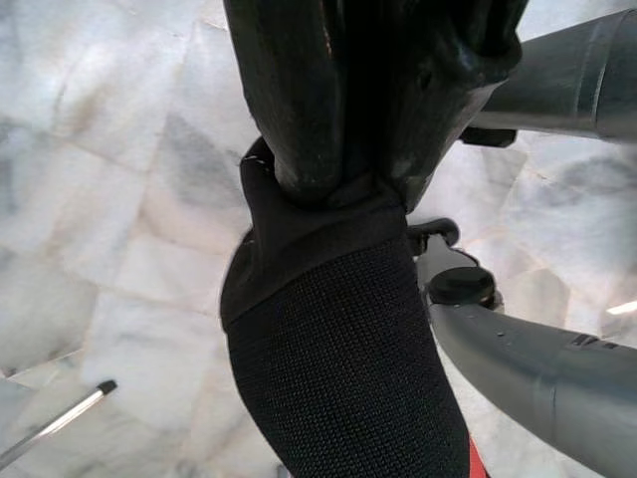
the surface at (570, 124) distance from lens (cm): 29.6
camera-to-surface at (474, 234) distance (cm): 79.2
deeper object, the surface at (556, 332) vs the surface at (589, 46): surface at (556, 332)
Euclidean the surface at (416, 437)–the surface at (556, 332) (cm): 34.4
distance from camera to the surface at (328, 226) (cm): 8.2
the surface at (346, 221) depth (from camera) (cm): 8.1
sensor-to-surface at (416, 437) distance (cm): 7.9
